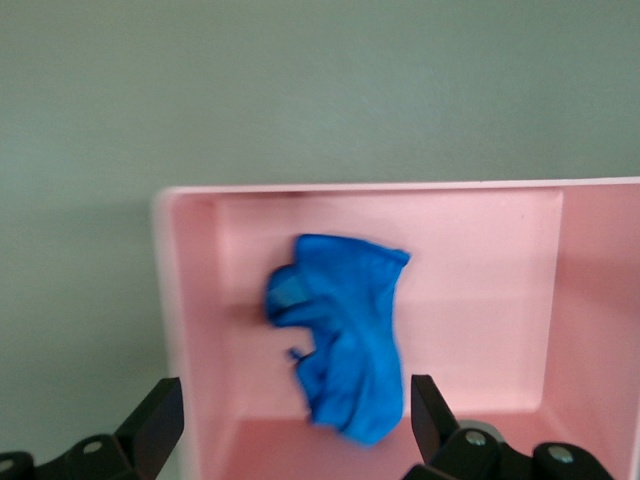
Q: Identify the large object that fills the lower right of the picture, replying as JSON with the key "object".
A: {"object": "pink bin"}
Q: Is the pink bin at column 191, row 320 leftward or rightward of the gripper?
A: left
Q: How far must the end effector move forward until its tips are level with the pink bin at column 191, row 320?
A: 10.8 centimetres
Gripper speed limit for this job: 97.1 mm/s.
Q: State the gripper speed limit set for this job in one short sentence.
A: The gripper speed limit is 97.1 mm/s.
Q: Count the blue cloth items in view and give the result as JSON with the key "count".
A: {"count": 1}
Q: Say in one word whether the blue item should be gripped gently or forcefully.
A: Gently
